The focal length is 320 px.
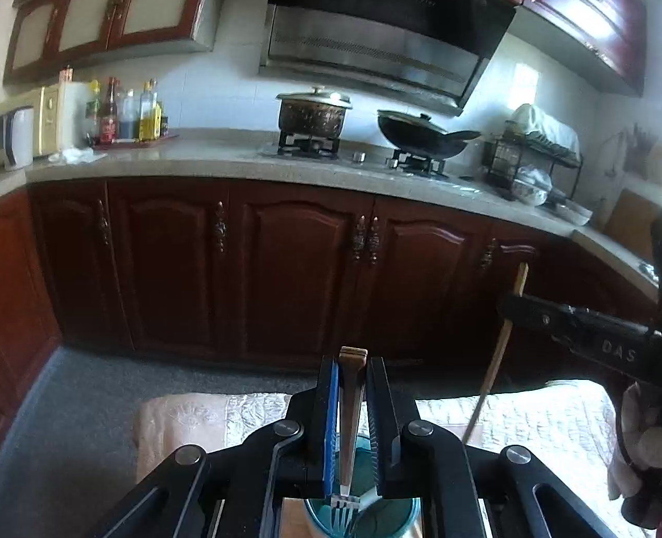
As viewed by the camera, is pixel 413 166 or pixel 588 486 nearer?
pixel 588 486

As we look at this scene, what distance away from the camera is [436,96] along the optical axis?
1097mm

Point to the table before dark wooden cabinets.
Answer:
(297,269)

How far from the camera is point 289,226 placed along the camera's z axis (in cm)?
84.2

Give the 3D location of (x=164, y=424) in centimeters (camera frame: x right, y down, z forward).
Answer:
(-22.2, 19.7, 34.1)

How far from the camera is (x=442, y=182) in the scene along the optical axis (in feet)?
2.923

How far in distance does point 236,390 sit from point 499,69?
1672 millimetres

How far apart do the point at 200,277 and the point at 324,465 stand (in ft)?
2.979

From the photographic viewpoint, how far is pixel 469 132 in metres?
0.730

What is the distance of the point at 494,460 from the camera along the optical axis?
0.061m

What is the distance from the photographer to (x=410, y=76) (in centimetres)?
104.5

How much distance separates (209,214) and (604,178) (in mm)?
1739

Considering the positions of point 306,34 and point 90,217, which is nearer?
point 90,217

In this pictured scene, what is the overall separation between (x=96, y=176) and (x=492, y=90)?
4.880 ft

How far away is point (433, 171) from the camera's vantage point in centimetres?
103.2

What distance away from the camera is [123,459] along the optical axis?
2.251 feet

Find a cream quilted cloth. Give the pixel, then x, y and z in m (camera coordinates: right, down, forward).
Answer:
[551,422], at (0.368, 0.252, 0.395)

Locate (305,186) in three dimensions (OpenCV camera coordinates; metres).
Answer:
(-0.065, -0.210, 0.794)

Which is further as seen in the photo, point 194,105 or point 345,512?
point 194,105
